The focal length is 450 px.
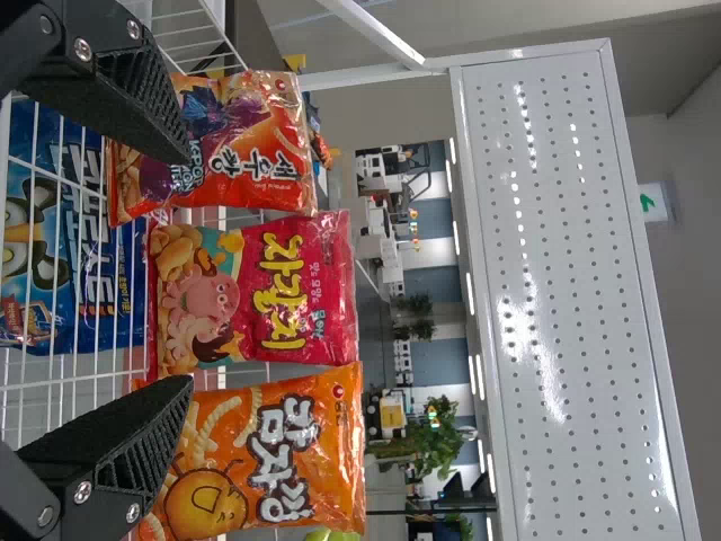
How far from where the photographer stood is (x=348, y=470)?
1.448ft

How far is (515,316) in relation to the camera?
0.487 m

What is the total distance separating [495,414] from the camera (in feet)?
1.545

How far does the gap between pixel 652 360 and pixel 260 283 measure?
1.366ft

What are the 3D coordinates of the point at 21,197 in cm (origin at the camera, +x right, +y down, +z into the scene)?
(-34.1, -7.0, 43.6)

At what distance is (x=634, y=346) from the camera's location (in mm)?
467

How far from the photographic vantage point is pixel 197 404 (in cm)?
42.8

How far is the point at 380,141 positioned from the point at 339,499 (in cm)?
229.3

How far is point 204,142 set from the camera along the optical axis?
0.416 m

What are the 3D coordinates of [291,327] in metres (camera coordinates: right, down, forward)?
(-0.076, 0.061, 0.453)

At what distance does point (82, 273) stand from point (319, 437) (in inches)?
11.44

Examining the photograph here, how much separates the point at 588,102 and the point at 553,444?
387mm

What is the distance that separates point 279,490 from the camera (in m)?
0.420

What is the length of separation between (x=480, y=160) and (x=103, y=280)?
1.418 ft

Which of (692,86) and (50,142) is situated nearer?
(50,142)

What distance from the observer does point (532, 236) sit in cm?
49.7

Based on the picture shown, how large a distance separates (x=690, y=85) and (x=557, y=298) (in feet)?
7.974

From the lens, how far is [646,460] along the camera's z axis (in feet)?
1.458

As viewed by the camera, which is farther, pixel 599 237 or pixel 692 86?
pixel 692 86

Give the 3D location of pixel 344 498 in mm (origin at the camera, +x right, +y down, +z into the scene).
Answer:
(-21, 226, 431)
